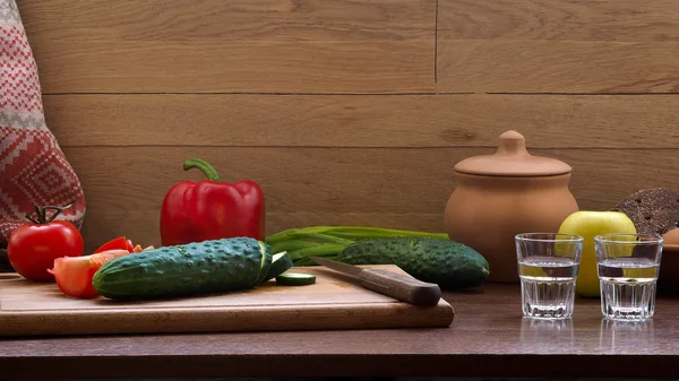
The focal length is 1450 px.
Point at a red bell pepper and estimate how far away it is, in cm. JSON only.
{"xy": [211, 208], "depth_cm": 137.8}
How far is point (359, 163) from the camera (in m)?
1.479
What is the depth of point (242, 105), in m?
1.471
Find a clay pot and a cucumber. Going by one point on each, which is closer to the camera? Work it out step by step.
Clay pot: at (507, 201), depth ≈ 127.0 cm
Cucumber: at (185, 269), depth ≈ 110.1 cm
Comparison: 110.1 < 127.0
Closer to the camera: cucumber
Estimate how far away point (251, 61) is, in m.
1.467
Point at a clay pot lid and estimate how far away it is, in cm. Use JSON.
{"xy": [513, 161], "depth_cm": 129.2}
